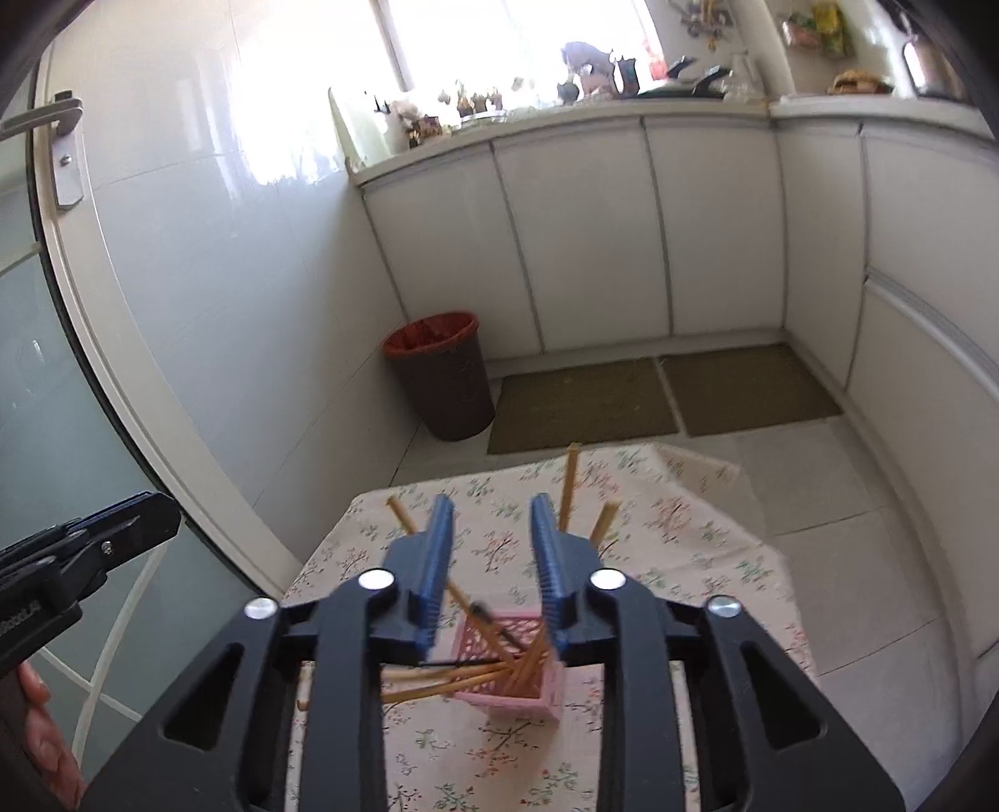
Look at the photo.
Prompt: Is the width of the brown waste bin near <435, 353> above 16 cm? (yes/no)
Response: yes

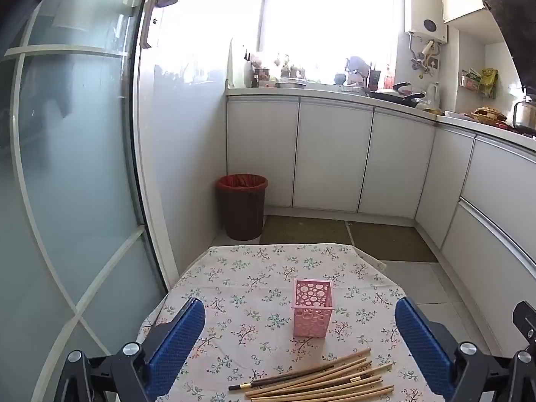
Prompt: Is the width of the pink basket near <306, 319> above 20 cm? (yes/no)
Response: no

